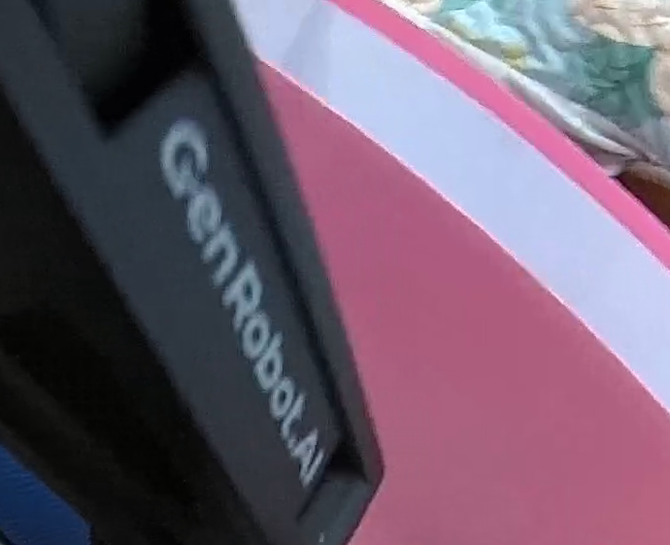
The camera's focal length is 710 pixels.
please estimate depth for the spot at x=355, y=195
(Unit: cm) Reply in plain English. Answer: The depth of the spot at x=355, y=195 is 17.8 centimeters.
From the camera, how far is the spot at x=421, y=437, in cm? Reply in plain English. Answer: Measured from the camera, the spot at x=421, y=437 is 19.0 centimeters away.
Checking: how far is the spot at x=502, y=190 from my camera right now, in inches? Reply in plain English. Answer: The spot at x=502, y=190 sits 14.2 inches from the camera.
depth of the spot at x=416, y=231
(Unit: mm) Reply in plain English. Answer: The distance from the camera to the spot at x=416, y=231 is 174 millimeters.
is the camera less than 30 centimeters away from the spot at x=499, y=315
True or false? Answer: true
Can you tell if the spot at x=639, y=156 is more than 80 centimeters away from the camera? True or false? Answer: false
